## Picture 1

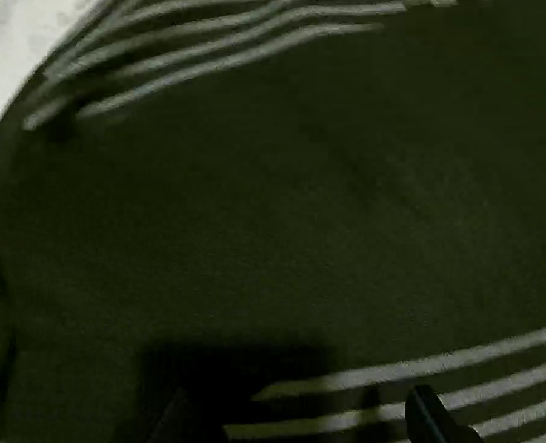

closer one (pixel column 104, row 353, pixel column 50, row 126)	pixel column 104, row 353
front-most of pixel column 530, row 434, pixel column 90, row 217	pixel column 530, row 434
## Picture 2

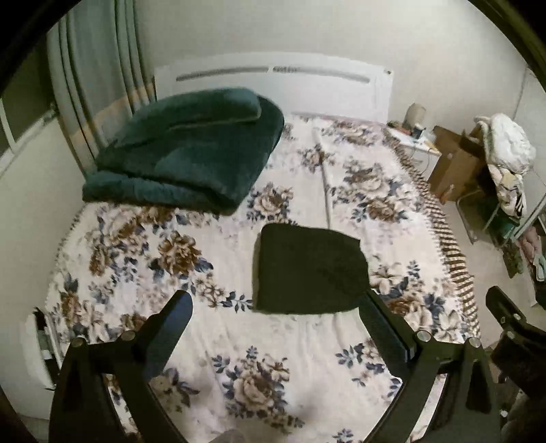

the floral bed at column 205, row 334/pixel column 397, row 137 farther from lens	pixel column 397, row 137
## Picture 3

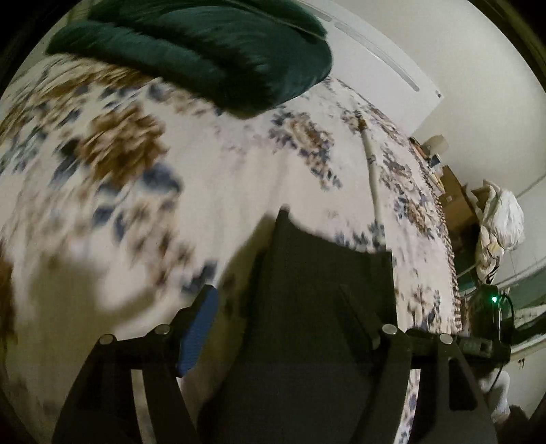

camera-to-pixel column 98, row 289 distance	150 mm
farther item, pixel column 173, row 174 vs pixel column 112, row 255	pixel column 173, row 174
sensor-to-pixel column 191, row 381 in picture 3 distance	161 mm
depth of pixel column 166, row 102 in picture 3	286 mm
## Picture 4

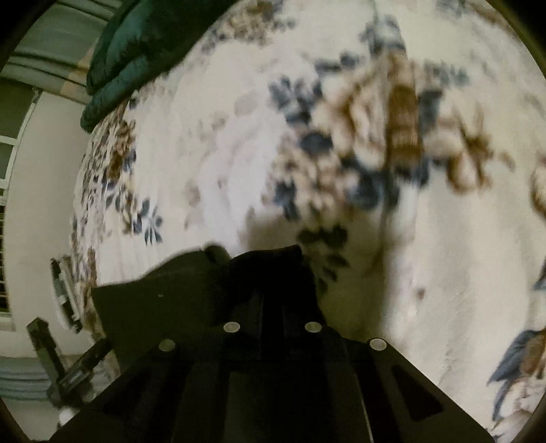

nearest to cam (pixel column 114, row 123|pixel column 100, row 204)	pixel column 100, row 204
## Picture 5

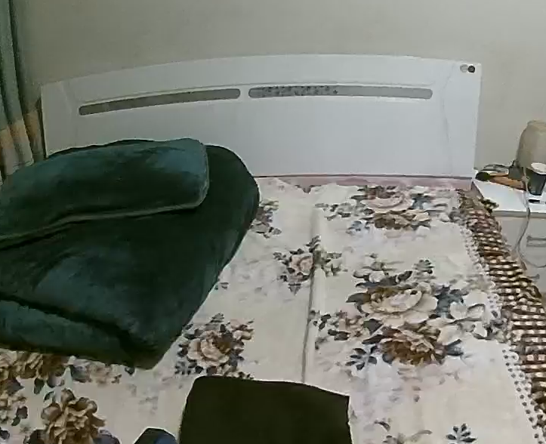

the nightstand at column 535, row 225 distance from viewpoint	1453 mm
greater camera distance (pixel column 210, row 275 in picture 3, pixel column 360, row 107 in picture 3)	pixel column 360, row 107 in picture 3
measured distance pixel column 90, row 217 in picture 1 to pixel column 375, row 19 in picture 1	214 mm
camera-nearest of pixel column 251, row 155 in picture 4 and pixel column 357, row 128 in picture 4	pixel column 357, row 128 in picture 4
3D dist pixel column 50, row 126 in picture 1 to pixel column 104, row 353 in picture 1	161 mm
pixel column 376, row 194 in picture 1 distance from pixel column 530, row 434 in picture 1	148 mm
